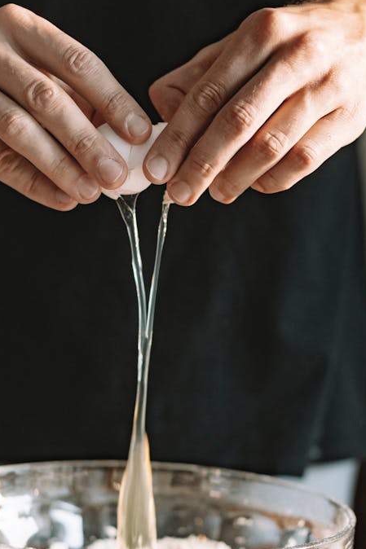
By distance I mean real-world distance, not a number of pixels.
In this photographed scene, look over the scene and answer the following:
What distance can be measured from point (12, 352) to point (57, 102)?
46 centimetres

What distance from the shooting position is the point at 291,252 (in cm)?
111

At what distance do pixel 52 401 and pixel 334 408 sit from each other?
308mm

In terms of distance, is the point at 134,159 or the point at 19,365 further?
the point at 19,365

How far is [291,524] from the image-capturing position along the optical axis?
0.85m

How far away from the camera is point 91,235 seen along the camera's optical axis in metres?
1.09

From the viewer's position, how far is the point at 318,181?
3.69 ft

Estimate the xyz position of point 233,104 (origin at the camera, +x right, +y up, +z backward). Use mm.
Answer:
(33, 112, -704)

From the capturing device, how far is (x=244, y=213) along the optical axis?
1104 millimetres

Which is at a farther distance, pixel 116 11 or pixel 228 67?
pixel 116 11

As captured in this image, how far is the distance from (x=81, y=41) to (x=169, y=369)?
347mm

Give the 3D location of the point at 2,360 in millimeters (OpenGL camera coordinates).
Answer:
(-190, -90, -1115)

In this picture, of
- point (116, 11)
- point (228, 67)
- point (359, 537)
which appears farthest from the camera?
point (359, 537)

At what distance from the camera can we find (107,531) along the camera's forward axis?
885 millimetres

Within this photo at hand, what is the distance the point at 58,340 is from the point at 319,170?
12.9 inches

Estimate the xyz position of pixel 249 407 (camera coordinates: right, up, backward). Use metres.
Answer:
(0.07, -0.14, -1.11)

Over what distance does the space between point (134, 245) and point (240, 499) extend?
25 cm

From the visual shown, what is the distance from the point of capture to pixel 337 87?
0.74 metres

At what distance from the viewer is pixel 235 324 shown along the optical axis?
1.11m

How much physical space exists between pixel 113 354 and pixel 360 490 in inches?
59.6

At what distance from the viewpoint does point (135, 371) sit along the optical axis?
109cm

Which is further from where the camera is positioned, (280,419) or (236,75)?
(280,419)

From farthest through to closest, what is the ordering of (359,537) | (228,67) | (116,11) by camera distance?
(359,537) > (116,11) > (228,67)
